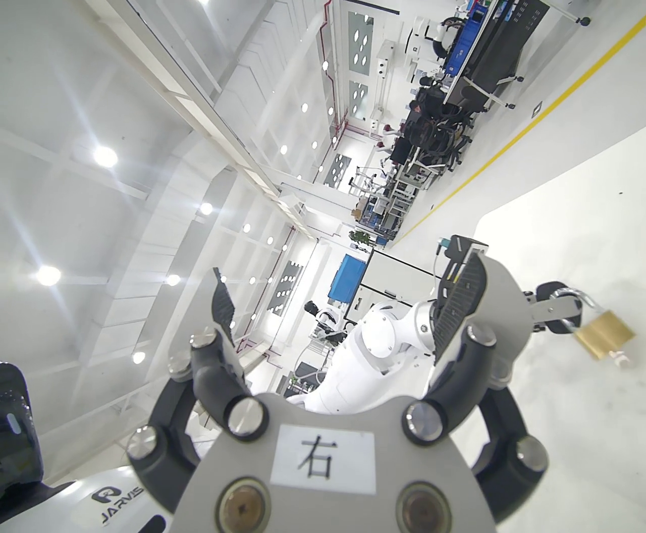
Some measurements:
Operator: How much extra depth does point <261, 308> have over point <437, 210>?
Robot: about 339 cm
Operator: Please compute the straight-line distance between point <460, 151> and point <261, 308>.
Robot: about 673 cm
Operator: What is the distance between point <202, 135> and point <279, 309>, measured point to point?
Robot: about 547 cm
Operator: dist point <262, 467> to point <437, 210>?
Robot: about 485 cm
